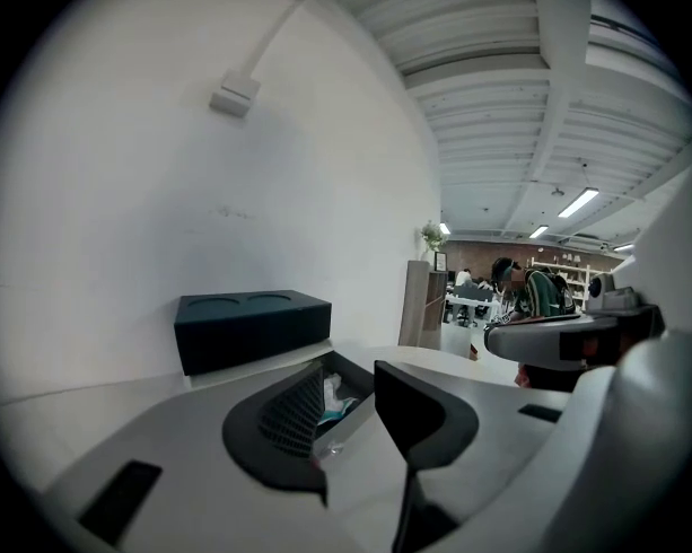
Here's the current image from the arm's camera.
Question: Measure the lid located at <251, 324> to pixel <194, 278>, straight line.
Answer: 17.1 centimetres or so.

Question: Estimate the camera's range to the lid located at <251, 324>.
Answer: 20.6 centimetres.

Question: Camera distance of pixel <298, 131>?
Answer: Somewhere near 36.7 centimetres.

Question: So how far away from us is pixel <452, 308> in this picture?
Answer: The depth is 381.4 centimetres.

